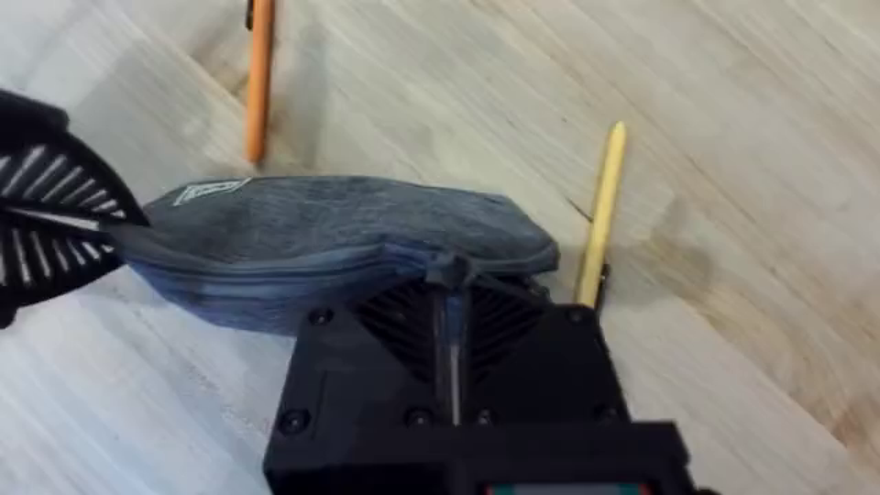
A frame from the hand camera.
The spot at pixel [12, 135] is 12.9cm above the table.
